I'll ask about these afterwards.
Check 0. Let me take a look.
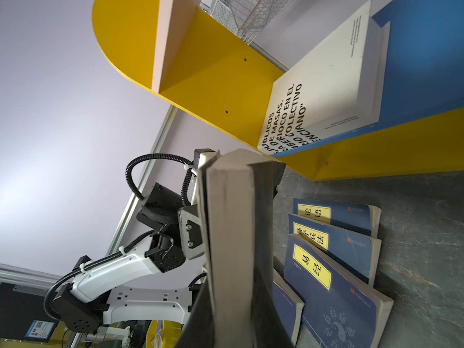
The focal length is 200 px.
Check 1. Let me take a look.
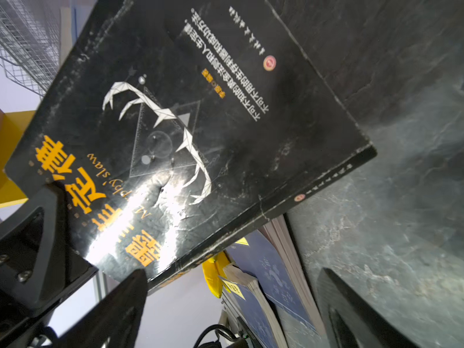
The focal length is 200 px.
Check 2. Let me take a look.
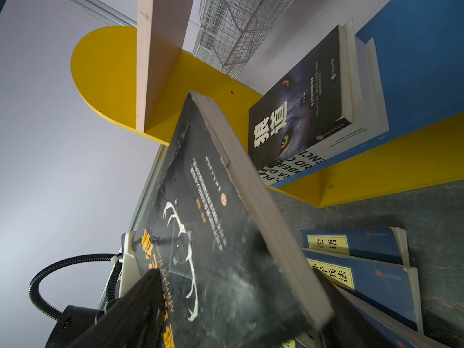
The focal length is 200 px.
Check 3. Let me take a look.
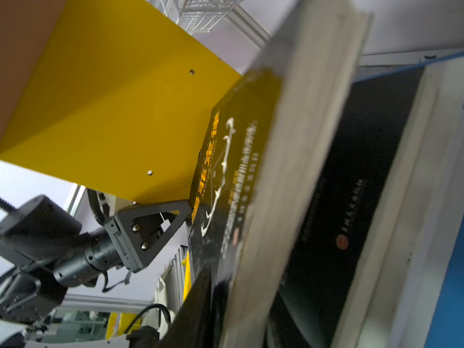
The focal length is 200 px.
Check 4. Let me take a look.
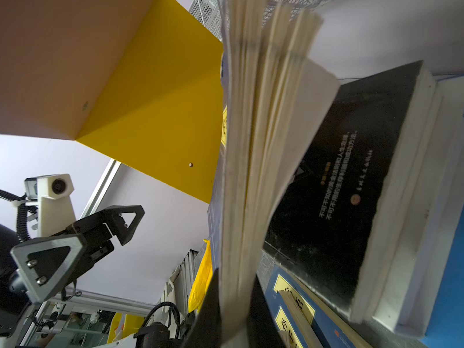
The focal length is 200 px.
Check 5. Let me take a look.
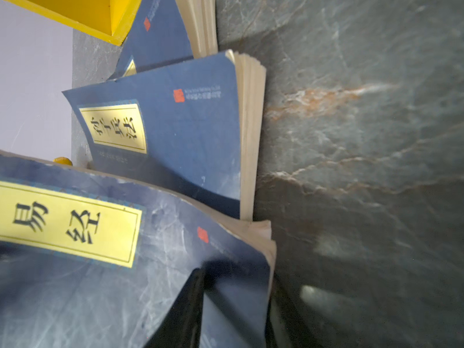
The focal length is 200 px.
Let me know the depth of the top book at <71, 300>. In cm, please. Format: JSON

{"estimate_cm": 10.1}

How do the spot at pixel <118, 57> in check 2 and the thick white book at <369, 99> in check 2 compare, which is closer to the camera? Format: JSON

{"estimate": "thick white book at <369, 99> in check 2"}

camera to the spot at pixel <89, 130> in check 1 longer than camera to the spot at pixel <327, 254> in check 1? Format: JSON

{"estimate": false}

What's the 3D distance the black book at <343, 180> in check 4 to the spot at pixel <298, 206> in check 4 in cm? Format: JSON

{"estimate_cm": 3.9}

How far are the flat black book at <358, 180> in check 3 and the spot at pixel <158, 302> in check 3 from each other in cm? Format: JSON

{"estimate_cm": 83.9}

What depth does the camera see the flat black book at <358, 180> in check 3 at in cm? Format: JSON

{"estimate_cm": 10.0}

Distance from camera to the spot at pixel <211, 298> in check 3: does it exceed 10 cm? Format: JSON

{"estimate": false}

